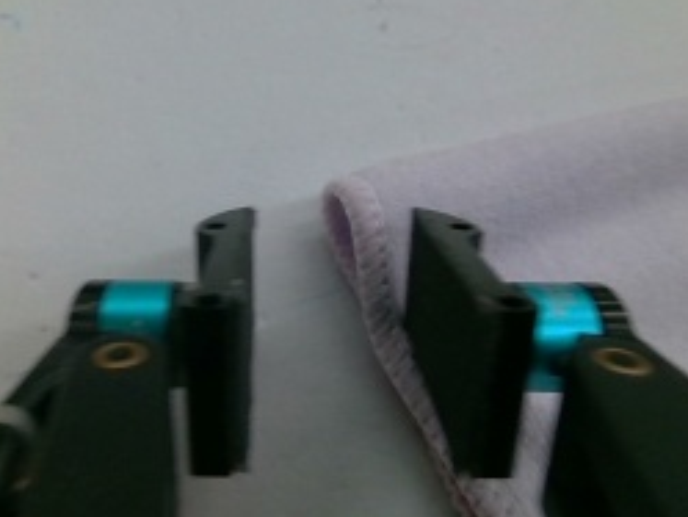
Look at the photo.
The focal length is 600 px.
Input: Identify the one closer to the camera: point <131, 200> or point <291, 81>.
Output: point <131, 200>
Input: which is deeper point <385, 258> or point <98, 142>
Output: point <98, 142>
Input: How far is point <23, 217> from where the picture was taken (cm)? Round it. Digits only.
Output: 11
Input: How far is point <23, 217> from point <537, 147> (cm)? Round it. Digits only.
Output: 10
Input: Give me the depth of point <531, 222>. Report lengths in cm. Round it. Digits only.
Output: 12
